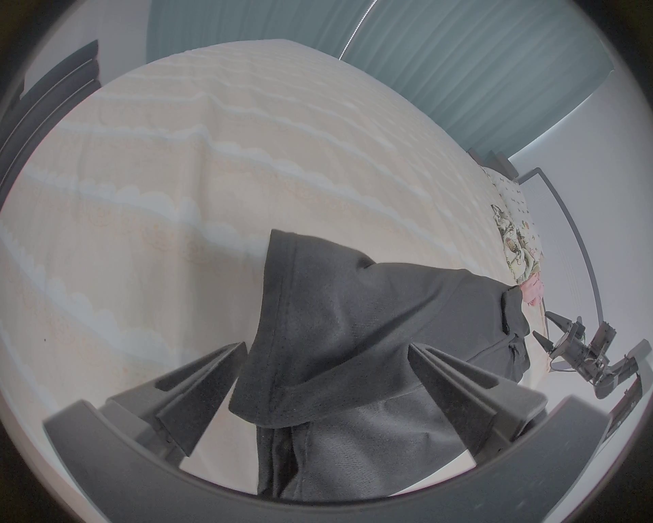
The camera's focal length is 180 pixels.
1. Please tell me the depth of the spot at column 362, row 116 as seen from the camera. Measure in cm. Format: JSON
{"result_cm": 25.3}
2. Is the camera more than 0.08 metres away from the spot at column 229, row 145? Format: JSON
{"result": true}
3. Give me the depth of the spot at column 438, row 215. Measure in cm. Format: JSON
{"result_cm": 22.5}
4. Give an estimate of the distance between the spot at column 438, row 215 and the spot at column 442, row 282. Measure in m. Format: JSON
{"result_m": 0.120}
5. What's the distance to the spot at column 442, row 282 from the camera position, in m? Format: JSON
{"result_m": 0.158}
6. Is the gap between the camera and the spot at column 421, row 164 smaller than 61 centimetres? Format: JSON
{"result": true}
